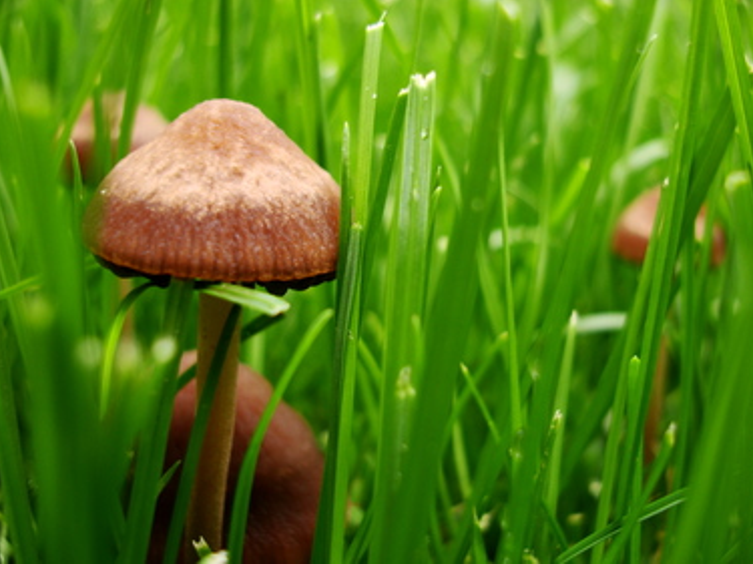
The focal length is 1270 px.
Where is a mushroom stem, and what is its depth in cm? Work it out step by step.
Position in the image: (215, 428)
Opposite edges: (209, 546), (219, 300)
Size in pixels = √((219 - 209)² + (546 - 300)²) = 246 px
Real size ≈ 2.2 cm
Depth = focal length · real size / size in pixels = 1270 · 2.2 / 246 = 11.4 cm
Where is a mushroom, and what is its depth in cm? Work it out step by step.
Position in the image: (217, 237)
Opposite edges: (213, 546), (221, 101)
Size in pixels = √((221 - 213)² + (546 - 101)²) = 445 px
Real size ≈ 3.6 cm
Depth = focal length · real size / size in pixels = 1270 · 3.6 / 445 = 10.3 cm
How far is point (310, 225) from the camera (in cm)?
10.4
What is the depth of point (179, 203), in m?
0.10
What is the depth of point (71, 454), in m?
0.08
